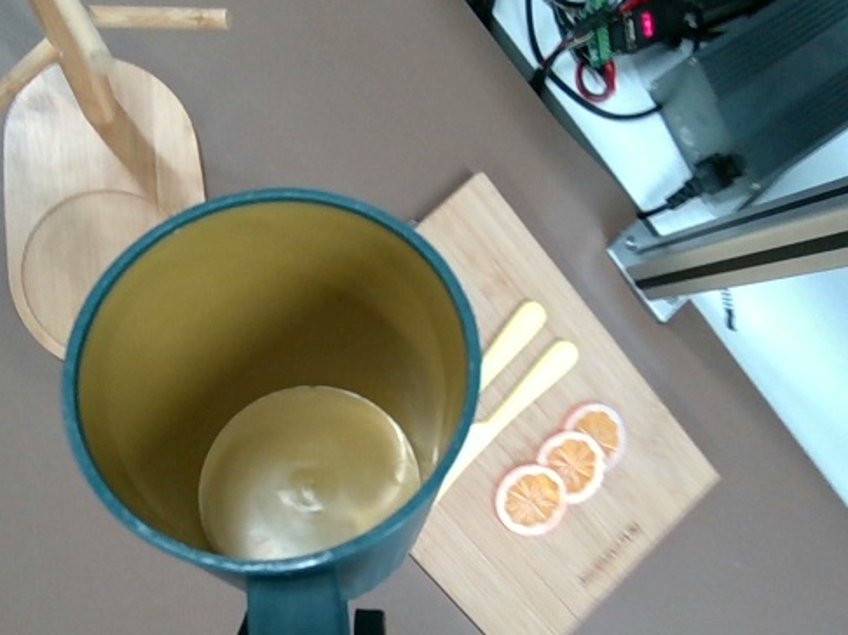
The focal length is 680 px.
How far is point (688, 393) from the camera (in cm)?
58.1
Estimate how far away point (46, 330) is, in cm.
46.7
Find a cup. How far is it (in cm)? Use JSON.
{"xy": [264, 293], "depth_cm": 16.0}
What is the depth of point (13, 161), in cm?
45.5
